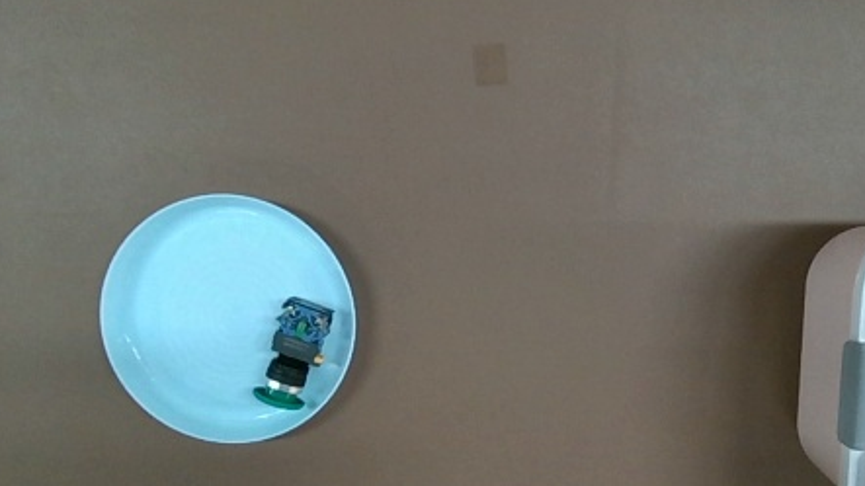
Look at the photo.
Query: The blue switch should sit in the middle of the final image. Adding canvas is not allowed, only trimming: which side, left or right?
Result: right
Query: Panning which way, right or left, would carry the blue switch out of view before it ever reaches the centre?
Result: right
